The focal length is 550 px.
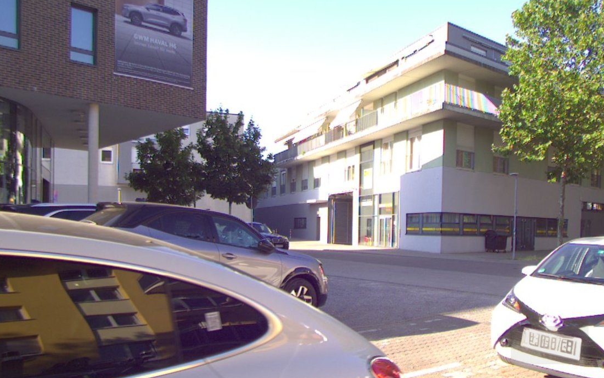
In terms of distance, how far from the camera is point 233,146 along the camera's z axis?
27368 millimetres

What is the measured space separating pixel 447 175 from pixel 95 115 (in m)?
21.2

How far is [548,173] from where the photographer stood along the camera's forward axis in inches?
1631

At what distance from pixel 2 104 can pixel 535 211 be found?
3451cm

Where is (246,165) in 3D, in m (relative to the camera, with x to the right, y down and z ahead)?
(-2.74, -1.07, 27.16)

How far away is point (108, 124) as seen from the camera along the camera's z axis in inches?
977

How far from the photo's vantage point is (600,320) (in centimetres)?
507

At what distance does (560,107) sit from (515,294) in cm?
2736

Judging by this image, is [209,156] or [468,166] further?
[468,166]

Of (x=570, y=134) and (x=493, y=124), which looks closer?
(x=570, y=134)

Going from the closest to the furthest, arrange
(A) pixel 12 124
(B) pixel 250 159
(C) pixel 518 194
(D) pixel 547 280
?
1. (D) pixel 547 280
2. (A) pixel 12 124
3. (B) pixel 250 159
4. (C) pixel 518 194

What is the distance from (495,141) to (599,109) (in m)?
5.27

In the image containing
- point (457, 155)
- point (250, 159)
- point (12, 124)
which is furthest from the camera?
point (457, 155)

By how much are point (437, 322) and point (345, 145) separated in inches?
1526

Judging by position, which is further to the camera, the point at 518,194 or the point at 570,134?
the point at 518,194

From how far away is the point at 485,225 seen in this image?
35.8m

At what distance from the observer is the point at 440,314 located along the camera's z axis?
357 inches

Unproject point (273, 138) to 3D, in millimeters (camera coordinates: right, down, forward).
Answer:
(-3201, -5399, 62188)

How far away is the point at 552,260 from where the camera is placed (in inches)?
253

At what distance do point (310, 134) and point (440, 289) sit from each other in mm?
43894

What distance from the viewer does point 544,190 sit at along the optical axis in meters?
41.0

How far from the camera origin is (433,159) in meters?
34.5

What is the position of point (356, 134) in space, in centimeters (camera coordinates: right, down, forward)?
(410, -385, 4142)
